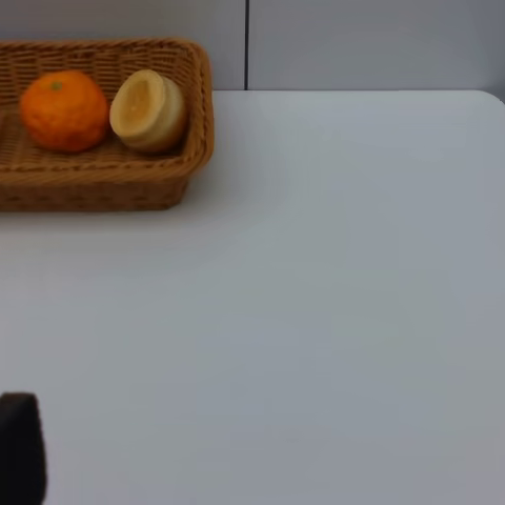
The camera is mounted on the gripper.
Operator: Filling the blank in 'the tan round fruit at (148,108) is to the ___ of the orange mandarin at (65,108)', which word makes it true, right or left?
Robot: Right
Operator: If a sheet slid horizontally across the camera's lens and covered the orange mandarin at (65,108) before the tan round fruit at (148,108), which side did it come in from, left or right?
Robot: Left
